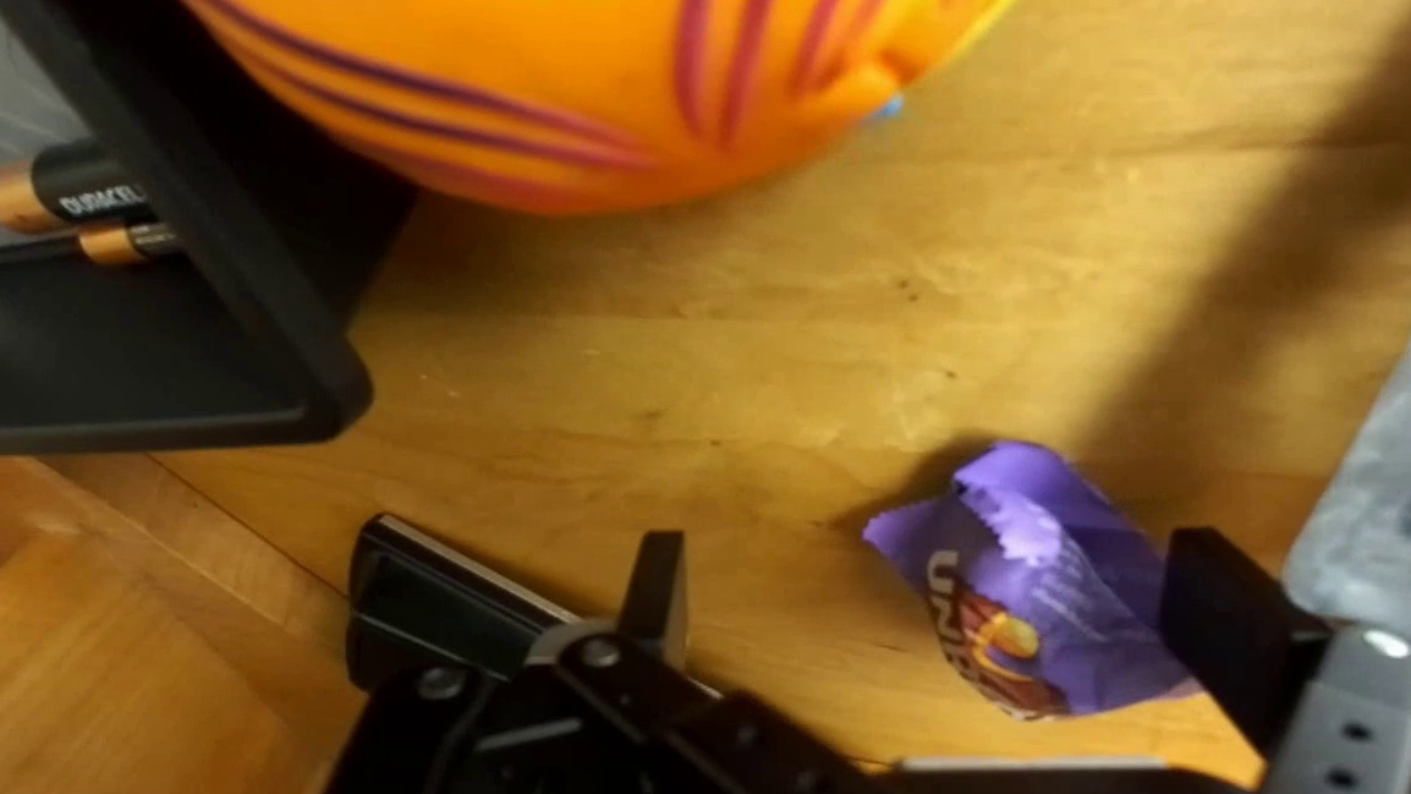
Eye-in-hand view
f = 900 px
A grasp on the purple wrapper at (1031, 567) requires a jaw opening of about 4 centimetres.
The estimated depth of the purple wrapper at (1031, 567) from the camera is 16 centimetres.
